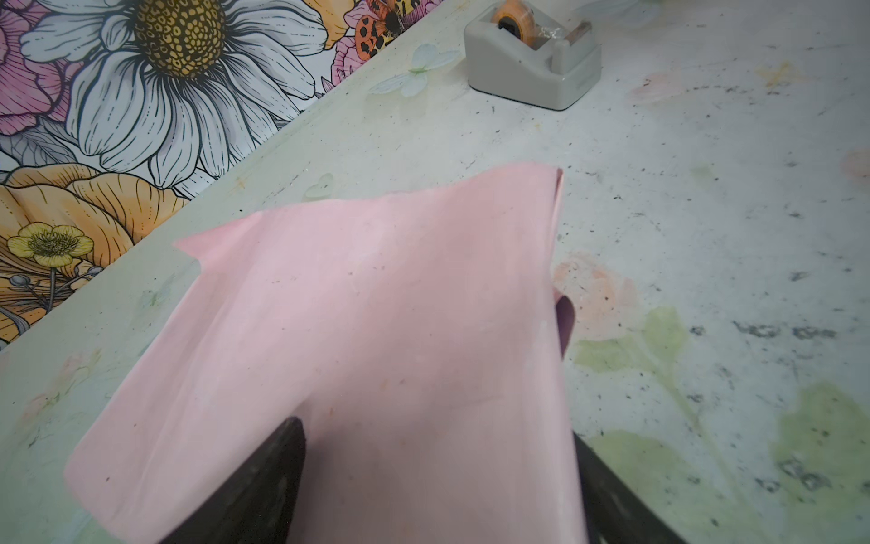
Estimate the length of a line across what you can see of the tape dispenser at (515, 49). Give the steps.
Actual size ≈ 12.3 cm
Opposite edges: (463, 35), (601, 72)
Size in the image = √((601 - 463)² + (72 - 35)²) = 143 px
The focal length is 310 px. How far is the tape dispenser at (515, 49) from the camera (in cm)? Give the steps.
Depth = focal length × actual size / size in the image = 310 × 12.3 / 143 = 26.7 cm
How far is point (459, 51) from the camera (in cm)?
36.9
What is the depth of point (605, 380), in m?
0.14
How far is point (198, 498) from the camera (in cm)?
9.9
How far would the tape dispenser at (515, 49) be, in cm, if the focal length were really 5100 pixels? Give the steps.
Depth = focal length × actual size / size in the image = 5100 × 12.3 / 143 = 438.7 cm
